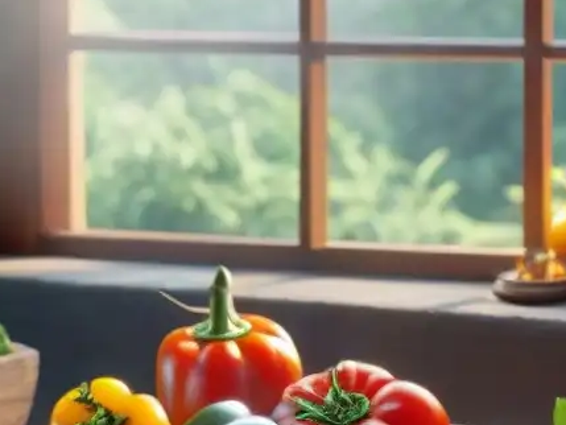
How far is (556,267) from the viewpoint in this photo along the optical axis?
110 inches

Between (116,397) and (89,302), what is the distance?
48.9 inches

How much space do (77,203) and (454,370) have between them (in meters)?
0.85

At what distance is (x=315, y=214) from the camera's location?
120 inches

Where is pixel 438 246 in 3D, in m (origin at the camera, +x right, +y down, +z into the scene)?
(0.23, 0.05, 2.98)

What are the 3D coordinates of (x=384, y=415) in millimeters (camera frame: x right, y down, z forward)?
(83, 166, 1616)

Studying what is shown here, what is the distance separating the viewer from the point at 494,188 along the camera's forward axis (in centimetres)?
682

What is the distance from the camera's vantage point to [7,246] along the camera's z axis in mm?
3270

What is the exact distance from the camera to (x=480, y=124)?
6.90 metres

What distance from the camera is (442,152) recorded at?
22.4 ft

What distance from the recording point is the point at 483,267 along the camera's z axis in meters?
2.96

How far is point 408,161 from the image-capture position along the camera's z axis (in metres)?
7.07

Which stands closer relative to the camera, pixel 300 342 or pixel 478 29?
pixel 300 342

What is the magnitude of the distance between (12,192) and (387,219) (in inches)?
147

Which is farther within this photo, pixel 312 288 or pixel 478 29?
pixel 478 29

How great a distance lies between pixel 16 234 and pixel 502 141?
3739 mm

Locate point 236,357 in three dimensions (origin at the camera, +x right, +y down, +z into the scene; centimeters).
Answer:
(-4, 13, 184)

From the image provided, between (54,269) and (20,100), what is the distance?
1.09ft

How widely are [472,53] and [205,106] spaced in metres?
3.64

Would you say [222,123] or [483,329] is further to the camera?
[222,123]

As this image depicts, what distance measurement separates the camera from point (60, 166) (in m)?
3.26
